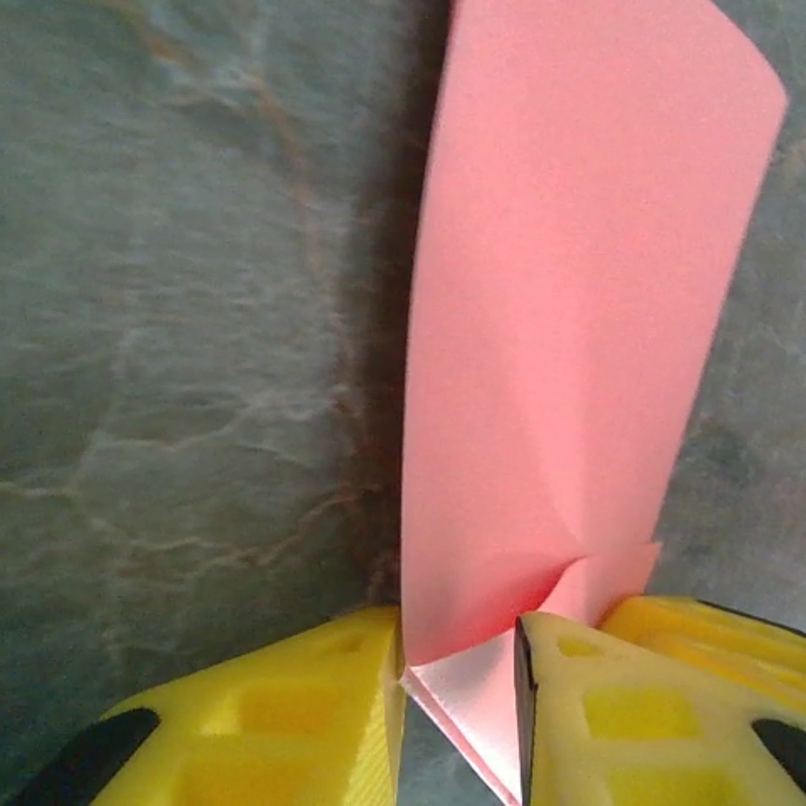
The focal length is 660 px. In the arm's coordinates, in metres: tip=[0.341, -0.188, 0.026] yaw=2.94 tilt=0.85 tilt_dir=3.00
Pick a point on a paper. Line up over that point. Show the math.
Paper: at (608, 126)
Spot straight below the gripper: (423, 622)
Offset right in the picture ≈ 0.043 m
Offset up in the picture ≈ 0.068 m
Picture right, in the arm's axes = (cos(yaw), sin(yaw)) = (cos(2.94), sin(2.94)) = (-0.980, 0.200)
Picture up, in the arm's axes = (-sin(yaw), cos(yaw)) = (-0.200, -0.980)
Move = offset right × picture right + offset up × picture up = 0.043 × (-0.980, 0.200) + 0.068 × (-0.200, -0.980) = (-0.056, -0.058) m
Goal = tip + move = (0.341, -0.188) + (-0.056, -0.058) = (0.285, -0.246) m
Length of the move = √((-0.056)² + (-0.058)²) = 0.081 m
Lined up before the move (within 0.02 m)? 0.081 ≥ 0.02, so no
